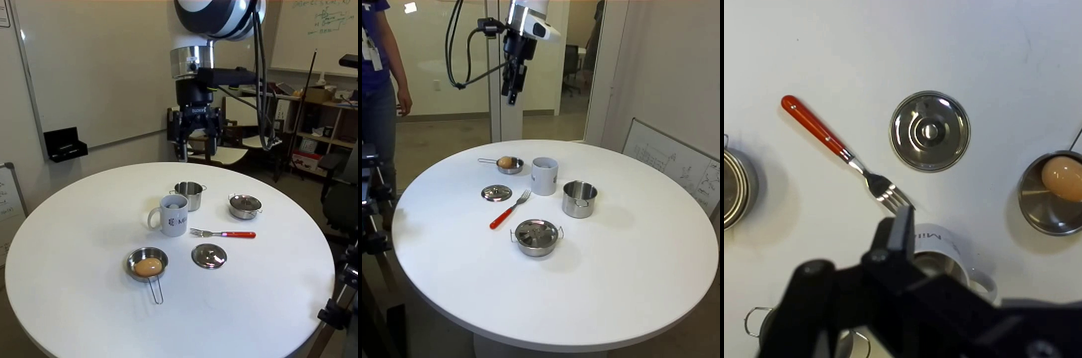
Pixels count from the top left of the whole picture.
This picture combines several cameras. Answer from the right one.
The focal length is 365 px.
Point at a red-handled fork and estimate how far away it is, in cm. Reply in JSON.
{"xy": [811, 125], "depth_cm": 40.7}
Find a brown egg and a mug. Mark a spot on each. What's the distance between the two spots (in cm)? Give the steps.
Brown egg: at (1069, 179), depth: about 39.9 cm
Mug: at (934, 240), depth: about 37.1 cm
Difference in the image plane: about 15.9 cm
Depth difference = 39.9 - 37.1 = 2.8 cm
Distance = sqrt(difference in the image plane^2 + depth difference^2) = sqrt(15.9^2 + 2.8^2) = 16.1 cm
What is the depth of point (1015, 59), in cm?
41.5
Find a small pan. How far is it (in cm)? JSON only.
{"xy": [1058, 219], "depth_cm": 42.4}
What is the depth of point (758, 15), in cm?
39.9
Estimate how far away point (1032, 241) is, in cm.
44.1
